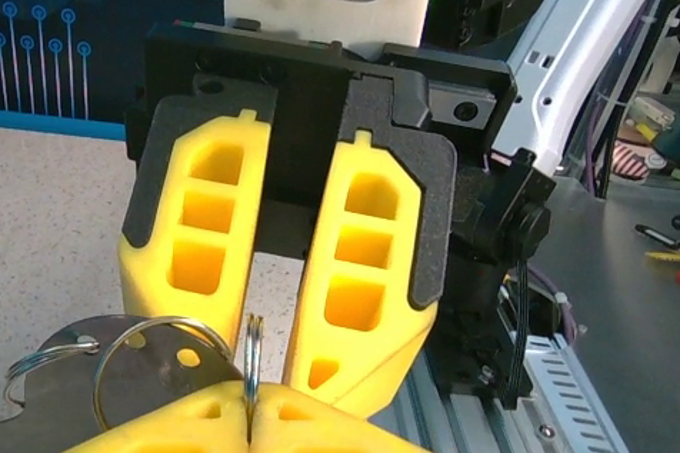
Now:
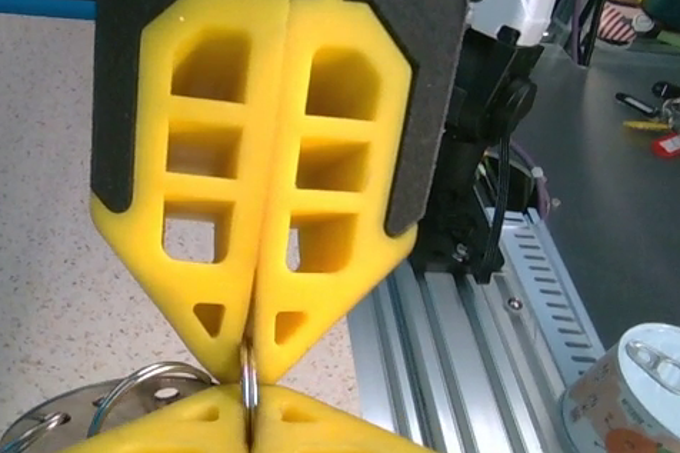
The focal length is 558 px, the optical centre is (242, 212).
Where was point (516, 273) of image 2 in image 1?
[546, 400]
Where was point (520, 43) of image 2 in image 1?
[535, 166]
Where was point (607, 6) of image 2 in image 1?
[618, 144]
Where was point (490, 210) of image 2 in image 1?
[514, 332]
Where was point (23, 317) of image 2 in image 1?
hidden
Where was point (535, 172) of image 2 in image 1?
[558, 297]
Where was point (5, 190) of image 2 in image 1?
[36, 293]
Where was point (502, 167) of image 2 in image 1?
[521, 288]
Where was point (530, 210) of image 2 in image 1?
[557, 336]
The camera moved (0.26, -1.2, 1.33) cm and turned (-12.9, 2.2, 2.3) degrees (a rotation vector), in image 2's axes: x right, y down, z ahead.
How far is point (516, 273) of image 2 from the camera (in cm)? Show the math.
Same point in image 1: (546, 400)
Lens distortion: small
Without the rotation = (546, 400) rotated by (12.9, -2.2, -2.3) degrees = (510, 255)
Parallax in y = 255 - 273 = -18 px
Pixels from centre = 255 - 212 = 43 px
Depth = (focal length · move down - pixels from centre · move ahead) / parallax = (558 · (-1.2) - 43 · 1.33) / (-18) = (-669.6 - 57.19) / (-18) = -726.79 / (-18) = 40.4 cm
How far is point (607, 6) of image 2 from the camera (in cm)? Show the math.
Same point in image 1: (618, 144)
Lens distortion: small
Without the rotation = (618, 144) rotated by (12.9, -2.2, -2.3) degrees = (602, -1)
Parallax in y = -1 - 6 = -7 px, too small to triangulate
Estimated depth ≈ 70.9 cm
